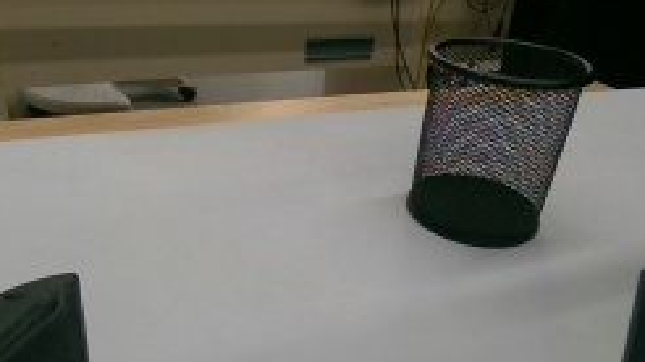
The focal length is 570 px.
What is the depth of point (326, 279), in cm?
29.8
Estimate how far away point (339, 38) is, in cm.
155.5
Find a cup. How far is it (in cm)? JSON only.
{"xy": [507, 82], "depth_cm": 28.5}
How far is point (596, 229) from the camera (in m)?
0.360
